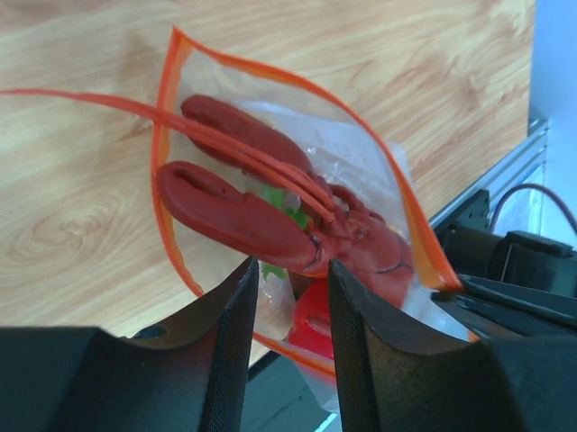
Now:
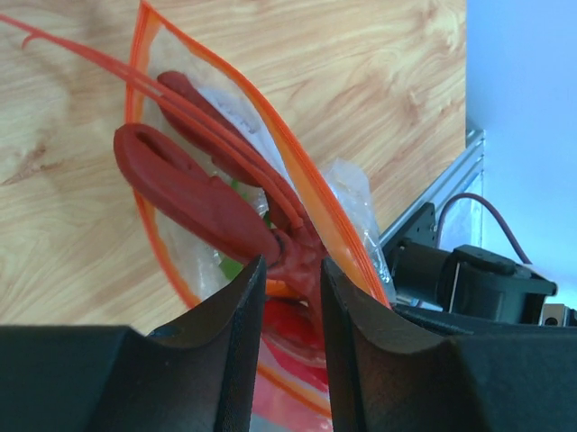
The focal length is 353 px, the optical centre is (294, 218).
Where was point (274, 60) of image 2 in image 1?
[340, 41]
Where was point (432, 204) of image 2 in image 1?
[487, 191]
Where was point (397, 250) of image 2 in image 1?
[447, 233]
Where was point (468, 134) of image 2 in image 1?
[530, 123]
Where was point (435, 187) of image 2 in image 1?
[491, 175]
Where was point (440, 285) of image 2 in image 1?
[490, 268]
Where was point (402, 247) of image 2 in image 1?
[453, 230]
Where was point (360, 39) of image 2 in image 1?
[422, 22]
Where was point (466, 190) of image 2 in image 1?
[525, 180]
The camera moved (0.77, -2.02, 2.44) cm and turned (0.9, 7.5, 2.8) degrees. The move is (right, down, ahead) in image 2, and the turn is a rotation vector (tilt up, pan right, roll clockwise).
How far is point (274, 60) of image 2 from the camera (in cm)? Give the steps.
Match in image 1: (340, 41)
Lens distortion: small
Corrected for the turn = (340, 41) rotated by (-0.9, -7.5, -2.8) degrees = (285, 48)
Shift in y = 48 - 60 = -12 px
Pixels from centre = 48 - 218 = -170 px
Depth = (focal length * move down - pixels from centre * move ahead) / shift = (353 * (-2.02) - (-170) * 2.44) / (-12) = (-713.06 - (-414.8)) / (-12) = -298.26 / (-12) = 24.9 cm
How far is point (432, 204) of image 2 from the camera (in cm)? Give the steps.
Match in image 1: (487, 191)
Lens distortion: small
Corrected for the turn = (487, 191) rotated by (-0.9, -7.5, -2.8) degrees = (429, 190)
Shift in y = 190 - 204 = -14 px
Pixels from centre = 190 - 218 = -28 px
Depth = (focal length * move down - pixels from centre * move ahead) / shift = (353 * (-2.02) - (-28) * 2.44) / (-14) = (-713.06 - (-68.32)) / (-14) = -644.74 / (-14) = 46.1 cm
